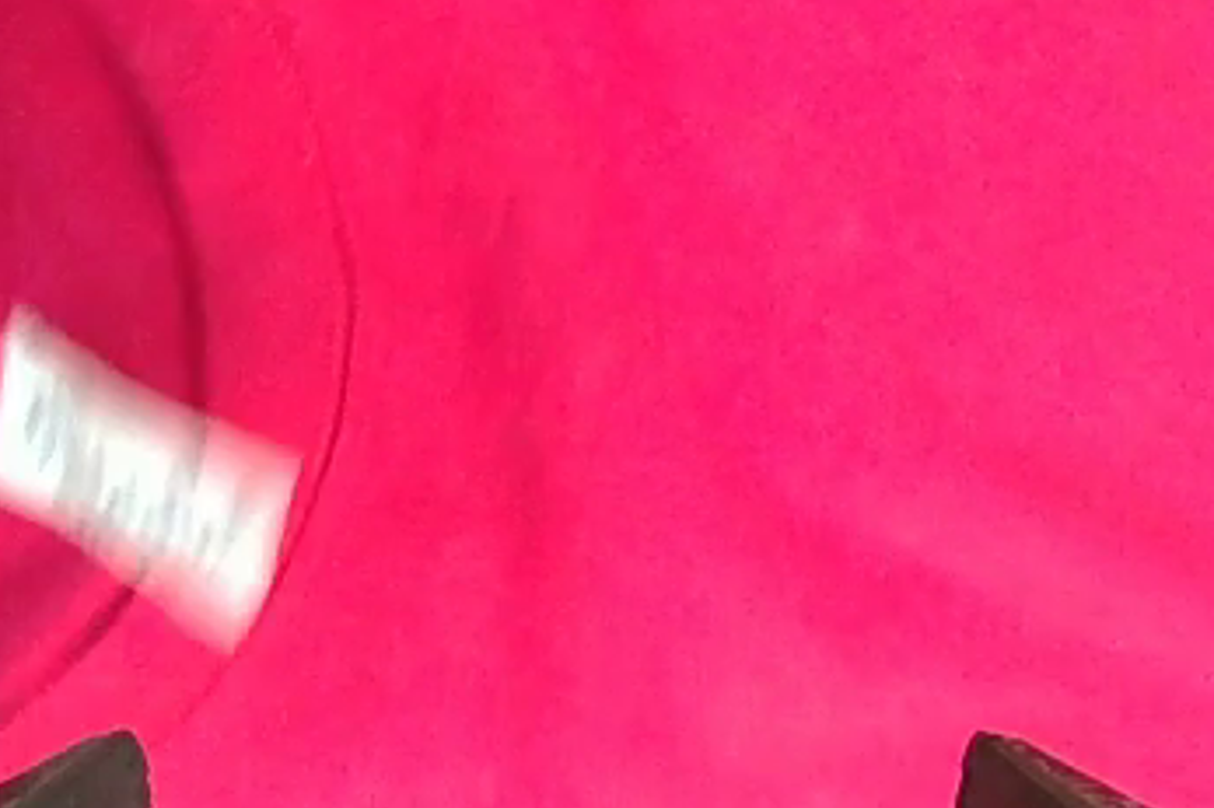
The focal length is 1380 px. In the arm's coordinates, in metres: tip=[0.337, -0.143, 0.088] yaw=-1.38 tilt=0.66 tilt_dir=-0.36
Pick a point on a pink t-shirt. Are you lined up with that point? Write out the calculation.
Pink t-shirt: pixel (872, 253)
Spot straight below the gripper: (369, 574)
Gap right in the picture ≈ 0.083 m
Gap up in the picture ≈ 0.046 m
Picture right, in the arm's axes = (cos(yaw), sin(yaw)) = (cos(-1.38), sin(-1.38)) = (0.190, -0.982)
Picture up, in the arm's axes = (-sin(yaw), cos(yaw)) = (0.982, 0.190)
Move = gap right * picture right + gap up * picture up = 0.083 * (0.190, -0.982) + 0.046 * (0.982, 0.190) = (0.061, -0.073) m
Target = tip + move = (0.337, -0.143) + (0.061, -0.073) = (0.398, -0.216) m
Length of the move = sqrt(0.061^2 + (-0.073)^2) = 0.095 m
Lined up (within 0.02 m)? 0.095 >= 0.02, so no
